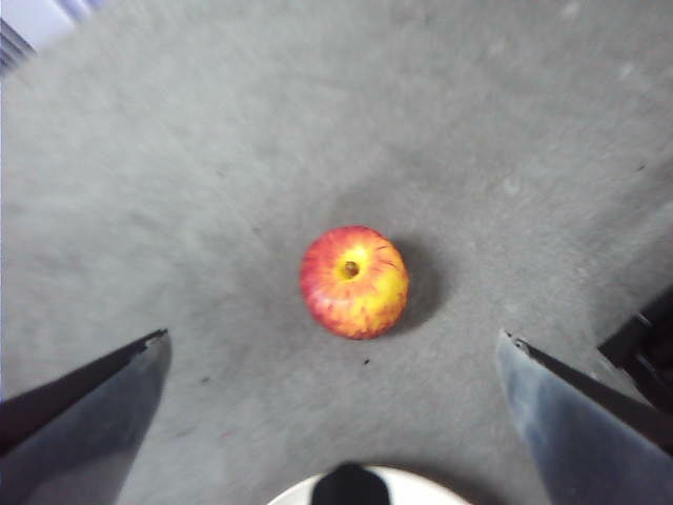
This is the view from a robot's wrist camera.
Depth of point (551,35) from the viewer? Answer in a sentence.
=> The distance from the camera to point (551,35) is 387 millimetres.
Estimate how far from the lens point (352,269) is. Answer in a sentence.
=> Looking through the camera, point (352,269) is about 286 millimetres away.
What's the distance from my viewpoint to point (587,480)? Answer in a sentence.
=> The estimated depth of point (587,480) from the camera is 87 millimetres.
distance camera point (505,461)
Answer in a sentence.
=> Point (505,461) lies at roughly 281 millimetres from the camera.
